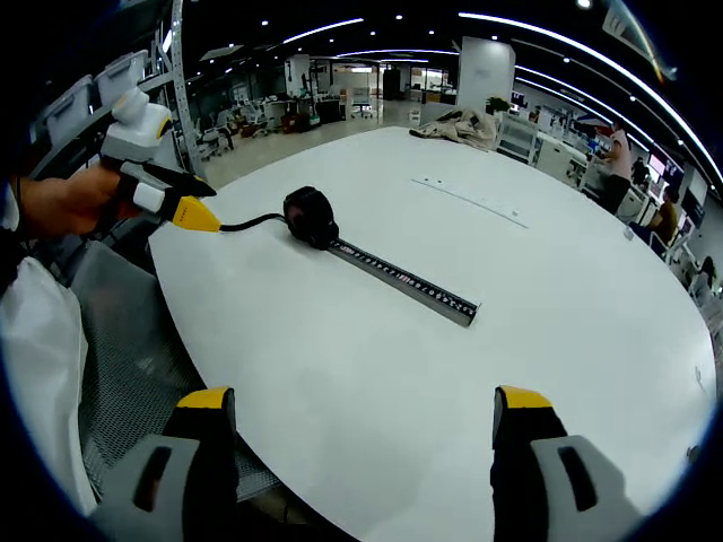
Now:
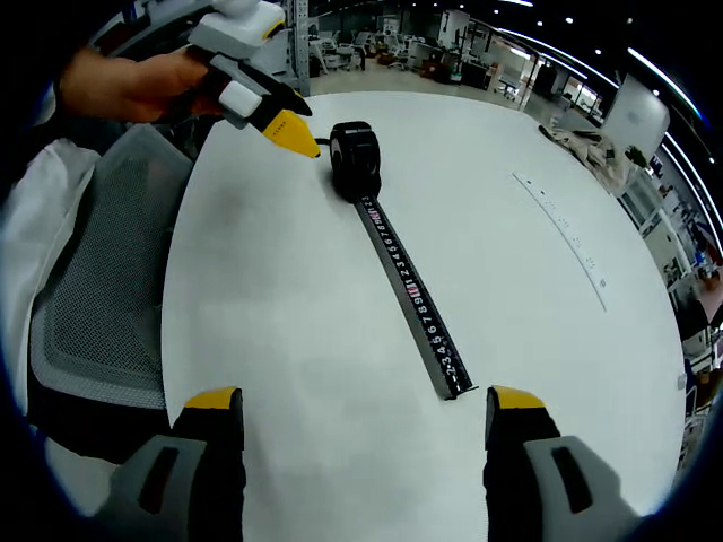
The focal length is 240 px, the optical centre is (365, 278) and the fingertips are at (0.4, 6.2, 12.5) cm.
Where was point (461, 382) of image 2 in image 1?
[471, 308]
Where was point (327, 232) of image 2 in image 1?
[315, 275]
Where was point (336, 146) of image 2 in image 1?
[295, 211]
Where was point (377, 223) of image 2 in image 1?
[352, 253]
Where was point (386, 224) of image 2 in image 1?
[358, 250]
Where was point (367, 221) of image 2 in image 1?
[343, 256]
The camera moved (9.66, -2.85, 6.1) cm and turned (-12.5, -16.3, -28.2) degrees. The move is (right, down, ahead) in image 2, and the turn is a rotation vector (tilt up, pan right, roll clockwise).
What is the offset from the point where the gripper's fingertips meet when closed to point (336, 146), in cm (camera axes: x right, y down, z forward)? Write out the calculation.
In image 1: (295, 211)
Lens distortion: noticeable, but triangulation still works here
With the camera's turn undone = (295, 211) rotated by (12.5, 16.3, 28.2) degrees = (415, 143)
Parallax in x = 415 - 336 = 79 px
Pixels from centre = 415 - 365 = 50 px
Depth = (focal length * move right - pixels from centre * move ahead) / parallax = (240 * 9.66 - 50 * 6.1) / 79 = (2318.4 - 305) / 79 = 2013.4 / 79 = 25.5 cm
Right of the camera: about -3.6 cm
Down from the camera: about -15.9 cm
From the fingertips = (right, down, depth) - fingertips = (-3.6, -15.9, 25.5) - (0.4, 6.2, 12.5) = (-4.0, -22.1, 13.0) cm
Would closing now pinch that exact spot? no
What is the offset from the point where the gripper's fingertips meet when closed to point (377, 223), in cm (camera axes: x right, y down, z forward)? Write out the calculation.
In image 1: (352, 253)
Lens distortion: small
With the camera's turn undone = (352, 253) rotated by (12.5, 16.3, 28.2) degrees = (448, 212)
Parallax in x = 448 - 377 = 71 px
Pixels from centre = 448 - 365 = 83 px
Depth = (focal length * move right - pixels from centre * move ahead) / parallax = (240 * 9.66 - 83 * 6.1) / 71 = (2318.4 - 506.3) / 71 = 1812.1 / 71 = 25.5 cm
Right of the camera: about 1.3 cm
Down from the camera: about -6.1 cm
From the fingertips = (right, down, depth) - fingertips = (1.3, -6.1, 25.5) - (0.4, 6.2, 12.5) = (0.9, -12.3, 13.0) cm
Would closing now pinch that exact spot? no
